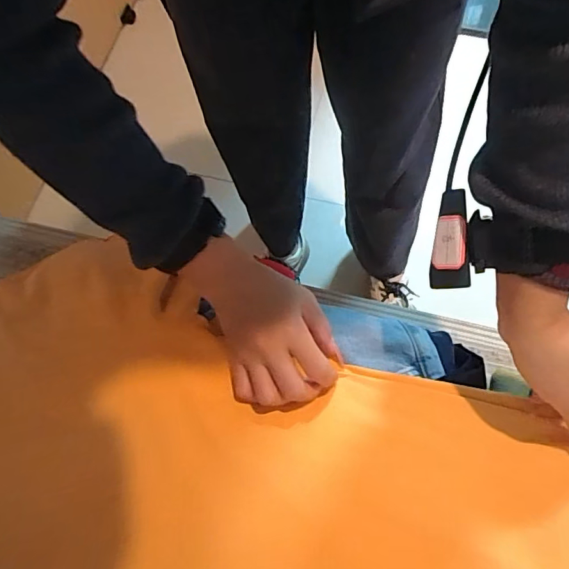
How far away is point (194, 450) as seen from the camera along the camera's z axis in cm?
35.1

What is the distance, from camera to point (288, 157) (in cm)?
80.8

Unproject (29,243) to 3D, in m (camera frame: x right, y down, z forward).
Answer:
(-0.306, -0.048, 0.594)

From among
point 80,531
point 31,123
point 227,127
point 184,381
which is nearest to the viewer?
point 31,123

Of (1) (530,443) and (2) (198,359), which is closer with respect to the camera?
(1) (530,443)

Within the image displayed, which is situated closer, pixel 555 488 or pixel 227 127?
pixel 555 488

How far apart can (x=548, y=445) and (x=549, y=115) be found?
0.24 m

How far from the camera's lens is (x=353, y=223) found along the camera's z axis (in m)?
0.86

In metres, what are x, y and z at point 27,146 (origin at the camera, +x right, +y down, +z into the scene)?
(-0.157, -0.084, 0.307)

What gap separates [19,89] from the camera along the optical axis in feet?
0.96

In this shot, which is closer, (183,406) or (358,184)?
(183,406)

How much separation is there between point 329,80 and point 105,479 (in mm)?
523

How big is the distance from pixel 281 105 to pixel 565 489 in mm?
601

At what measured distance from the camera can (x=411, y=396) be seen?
1.264ft

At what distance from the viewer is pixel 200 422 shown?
0.37 metres

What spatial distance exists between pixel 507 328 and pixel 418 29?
341mm

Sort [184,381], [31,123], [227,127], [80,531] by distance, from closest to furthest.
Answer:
1. [31,123]
2. [80,531]
3. [184,381]
4. [227,127]

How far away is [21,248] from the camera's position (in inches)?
23.11

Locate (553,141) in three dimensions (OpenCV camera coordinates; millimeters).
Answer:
(154, -82, 265)

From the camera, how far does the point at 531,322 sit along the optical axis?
0.30 metres

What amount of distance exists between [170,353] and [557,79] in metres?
0.34

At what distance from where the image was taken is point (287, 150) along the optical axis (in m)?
0.80

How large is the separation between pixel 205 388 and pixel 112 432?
7.7 centimetres
